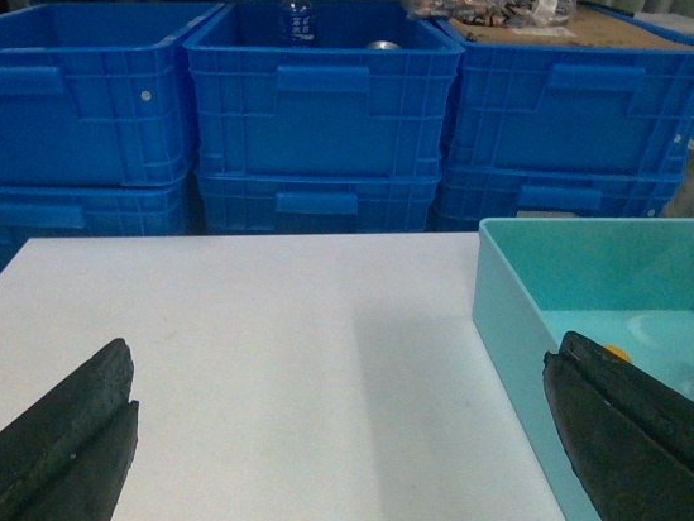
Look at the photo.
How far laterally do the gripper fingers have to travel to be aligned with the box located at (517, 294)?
Close to 14.7 centimetres right.
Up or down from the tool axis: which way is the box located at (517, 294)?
It's down.
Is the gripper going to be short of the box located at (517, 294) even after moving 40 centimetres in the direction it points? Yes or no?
No
